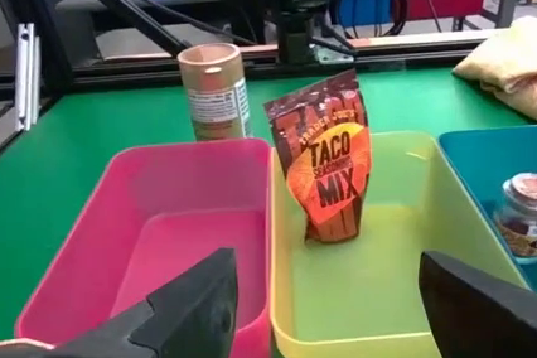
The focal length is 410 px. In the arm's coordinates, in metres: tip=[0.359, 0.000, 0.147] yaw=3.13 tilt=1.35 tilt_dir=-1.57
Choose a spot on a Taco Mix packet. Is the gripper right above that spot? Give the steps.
Taco Mix packet: pixel (319, 167)
Going straight down, the gripper lands: below the image
Gap right in the image ≈ 0.003 m
Gap up in the image ≈ 0.160 m
Image right, in the arm's axes = (cos(yaw), sin(yaw)) = (cos(3.13), sin(3.13)) = (-1.000, 0.012)
Image up, in the arm's axes = (-sin(yaw), cos(yaw)) = (-0.012, -1.000)
Move = gap right · image right + gap up · image up = 0.003 · (-1.000, 0.012) + 0.160 · (-0.012, -1.000) = (-0.005, -0.160) m
Goal = tip + move = (0.359, 0.000) + (-0.005, -0.160) = (0.354, -0.160) m
Length of the move = √((-0.005)² + (-0.160)²) = 0.160 m
Lined up (within 0.02 m)? 0.160 ≥ 0.02, so no
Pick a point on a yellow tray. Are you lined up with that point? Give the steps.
Yellow tray: pixel (391, 306)
Going straight down, the gripper lands: below the image
Gap right in the image ≈ 0.045 m
Gap up in the image ≈ 0.103 m
Image right, in the arm's axes = (cos(yaw), sin(yaw)) = (cos(3.13), sin(3.13)) = (-1.000, 0.012)
Image up, in the arm's axes = (-sin(yaw), cos(yaw)) = (-0.012, -1.000)
Move = gap right · image right + gap up · image up = 0.045 · (-1.000, 0.012) + 0.103 · (-0.012, -1.000) = (-0.046, -0.102) m
Goal = tip + move = (0.359, 0.000) + (-0.046, -0.102) = (0.313, -0.102) m
Length of the move = √((-0.046)² + (-0.102)²) = 0.112 m
Lined up (within 0.02 m)? 0.112 ≥ 0.02, so no
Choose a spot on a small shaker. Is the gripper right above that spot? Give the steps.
Small shaker: pixel (531, 216)
Going straight down, the gripper lands: below the image
Gap right in the image ≈ 0.138 m
Gap up in the image ≈ 0.134 m
Image right, in the arm's axes = (cos(yaw), sin(yaw)) = (cos(3.13), sin(3.13)) = (-1.000, 0.012)
Image up, in the arm's axes = (-sin(yaw), cos(yaw)) = (-0.012, -1.000)
Move = gap right · image right + gap up · image up = 0.138 · (-1.000, 0.012) + 0.134 · (-0.012, -1.000) = (-0.140, -0.132) m
Goal = tip + move = (0.359, 0.000) + (-0.140, -0.132) = (0.219, -0.132) m
Length of the move = √((-0.140)² + (-0.132)²) = 0.192 m
Lined up (within 0.02 m)? 0.192 ≥ 0.02, so no
